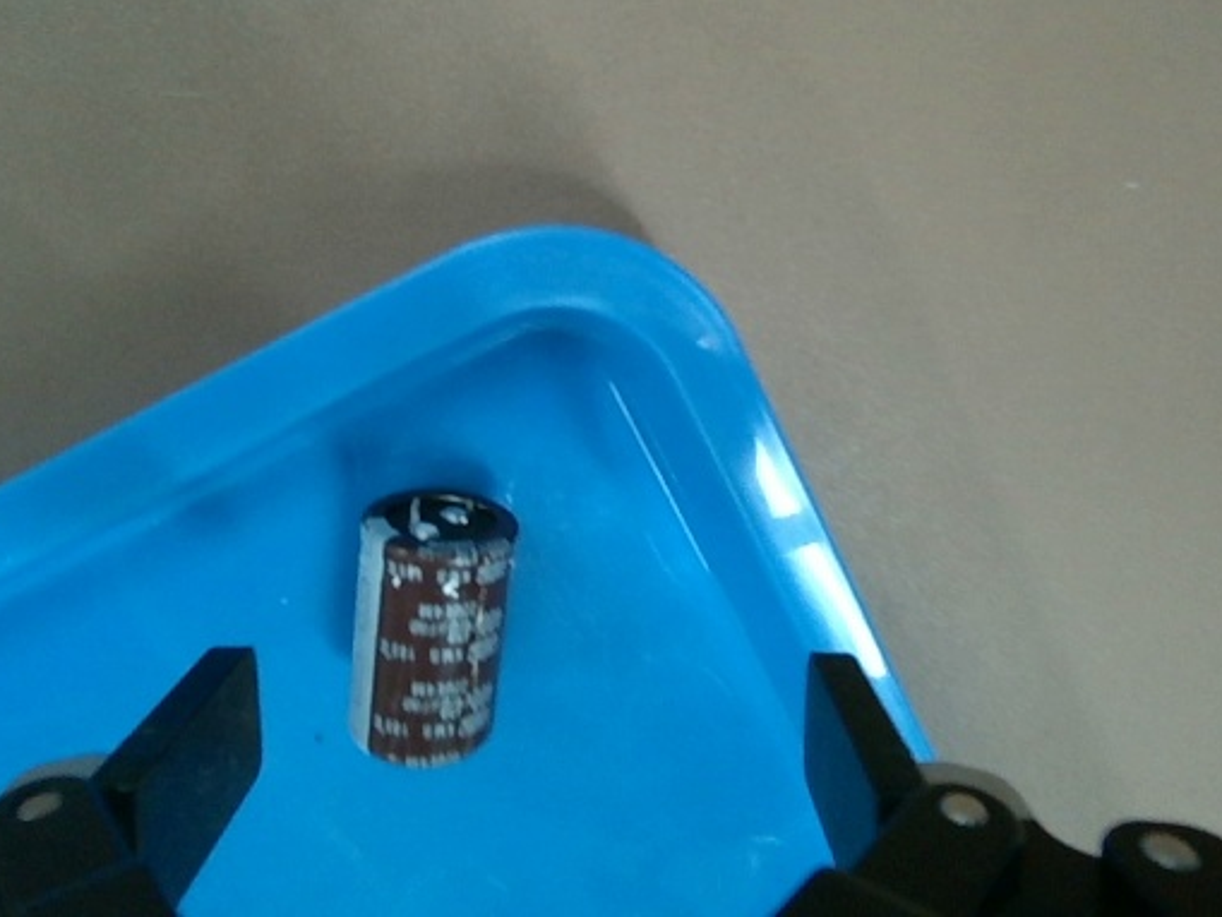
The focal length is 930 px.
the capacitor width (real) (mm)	27
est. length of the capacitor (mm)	52
